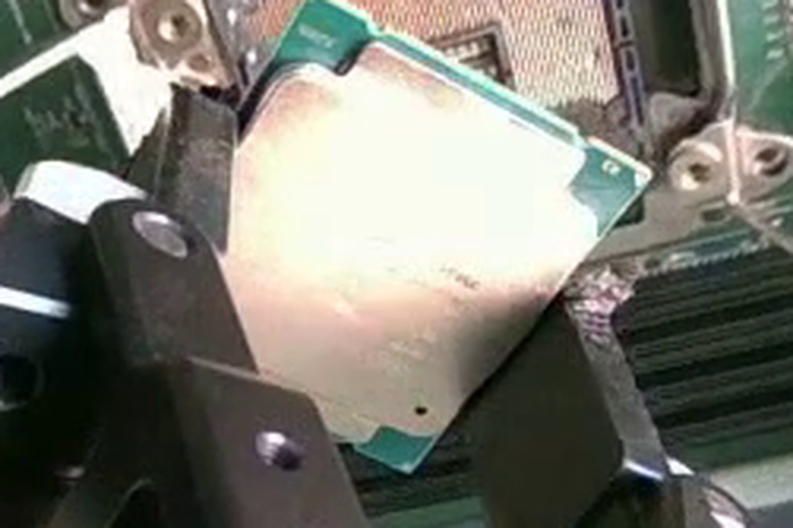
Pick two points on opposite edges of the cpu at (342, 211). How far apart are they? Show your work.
Actual size ≈ 4.4 cm
Edges: (223, 139), (531, 326)
Size in pixels = √((531 − 223)² + (326 − 139)²) = 360 px
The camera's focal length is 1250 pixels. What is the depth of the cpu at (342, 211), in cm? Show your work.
Depth = focal length × actual size / size in pixels = 1250 × 4.4 / 360 = 15.3 cm
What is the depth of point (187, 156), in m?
0.129
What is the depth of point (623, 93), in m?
0.190
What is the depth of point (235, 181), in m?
0.140
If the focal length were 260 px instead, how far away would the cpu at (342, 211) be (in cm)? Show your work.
Depth = focal length × actual size / size in pixels = 260 × 4.4 / 360 = 3.2 cm
